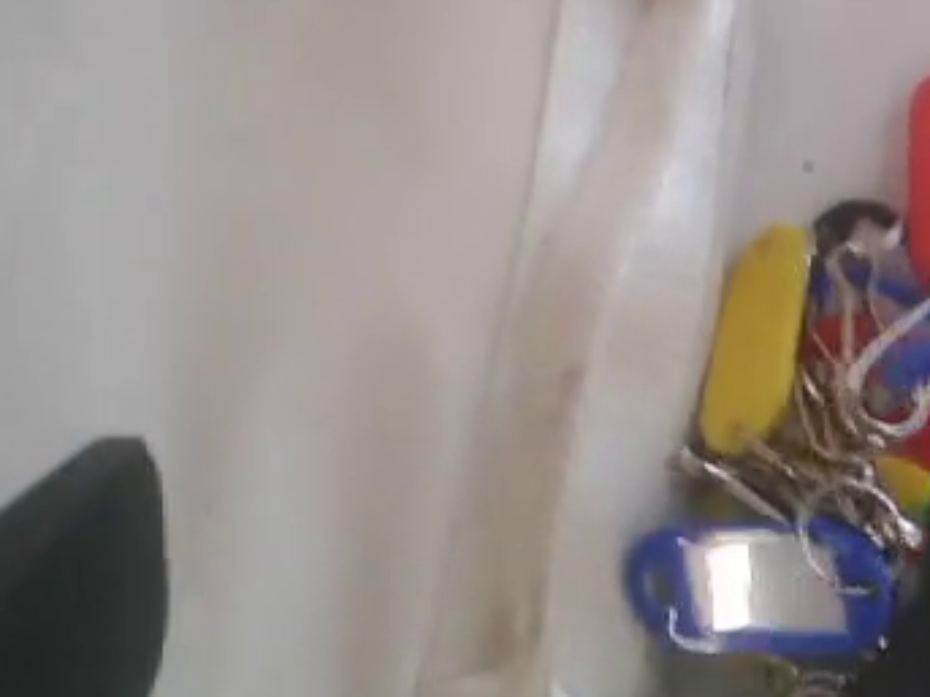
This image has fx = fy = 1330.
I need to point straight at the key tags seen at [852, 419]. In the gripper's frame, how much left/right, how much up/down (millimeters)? 52 to the right; 41 down
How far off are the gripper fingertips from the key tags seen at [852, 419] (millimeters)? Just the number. 115
